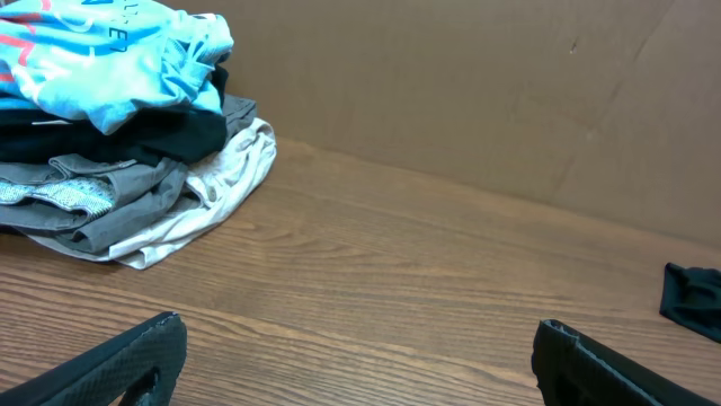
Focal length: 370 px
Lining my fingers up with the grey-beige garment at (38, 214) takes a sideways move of 24 cm left.
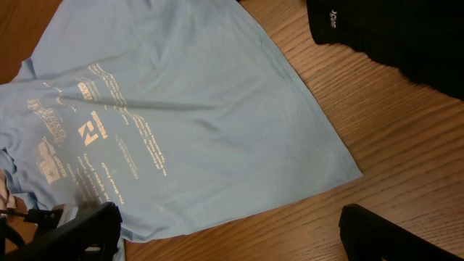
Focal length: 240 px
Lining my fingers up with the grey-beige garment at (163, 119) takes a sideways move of 11 cm left.
